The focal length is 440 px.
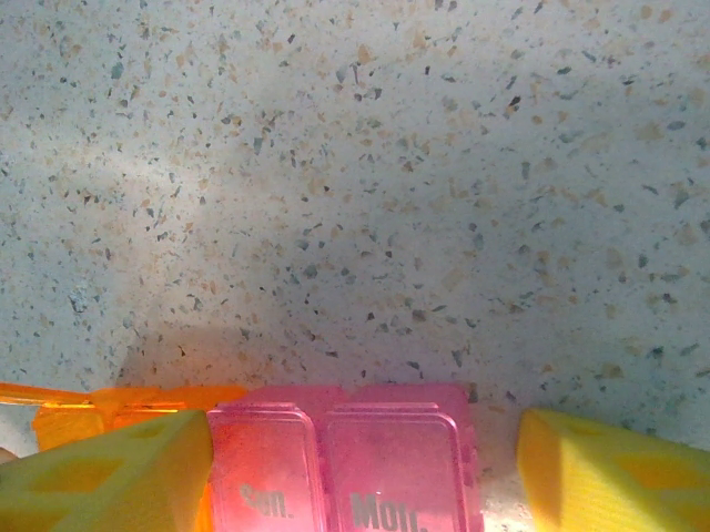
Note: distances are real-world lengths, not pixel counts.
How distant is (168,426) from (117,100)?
0.099 m

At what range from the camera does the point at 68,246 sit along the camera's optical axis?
0.454 ft

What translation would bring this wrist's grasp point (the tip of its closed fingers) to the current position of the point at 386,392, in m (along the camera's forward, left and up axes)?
(0.003, -0.005, 0.007)

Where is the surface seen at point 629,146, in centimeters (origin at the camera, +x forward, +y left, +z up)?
(8.4, -5.3, 2.4)

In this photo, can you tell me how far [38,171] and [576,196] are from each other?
0.159 metres

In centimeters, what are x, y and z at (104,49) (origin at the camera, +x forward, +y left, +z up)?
(12.8, 7.5, 6.6)

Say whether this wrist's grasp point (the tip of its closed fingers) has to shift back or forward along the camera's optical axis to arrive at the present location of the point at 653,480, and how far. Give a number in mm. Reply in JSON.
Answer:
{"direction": "back", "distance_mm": 22}

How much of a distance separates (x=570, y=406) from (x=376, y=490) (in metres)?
0.044

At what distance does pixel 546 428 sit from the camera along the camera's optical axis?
8.1 centimetres

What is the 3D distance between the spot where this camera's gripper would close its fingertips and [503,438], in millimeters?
31

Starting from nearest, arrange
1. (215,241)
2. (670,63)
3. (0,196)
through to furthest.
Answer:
(670,63) → (215,241) → (0,196)

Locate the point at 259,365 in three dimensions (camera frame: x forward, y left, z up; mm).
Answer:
(116, 26, -25)

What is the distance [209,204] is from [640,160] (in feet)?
0.334

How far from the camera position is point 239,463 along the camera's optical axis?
0.091 m

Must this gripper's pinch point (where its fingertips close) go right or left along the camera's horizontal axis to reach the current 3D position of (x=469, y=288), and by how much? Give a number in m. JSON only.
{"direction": "right", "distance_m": 0.024}

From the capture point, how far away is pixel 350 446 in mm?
82

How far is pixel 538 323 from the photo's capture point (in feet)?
0.301

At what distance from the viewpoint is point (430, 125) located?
9.7cm

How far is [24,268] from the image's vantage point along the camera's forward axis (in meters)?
0.146

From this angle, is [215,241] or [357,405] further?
[215,241]

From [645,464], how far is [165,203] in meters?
0.126

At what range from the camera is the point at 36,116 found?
0.140m

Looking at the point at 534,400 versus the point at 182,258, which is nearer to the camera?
the point at 534,400

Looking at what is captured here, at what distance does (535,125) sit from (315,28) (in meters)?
0.057

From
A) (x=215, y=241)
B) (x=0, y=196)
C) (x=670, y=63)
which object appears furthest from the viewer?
(x=0, y=196)

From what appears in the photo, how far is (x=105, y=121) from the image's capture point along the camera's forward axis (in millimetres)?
130
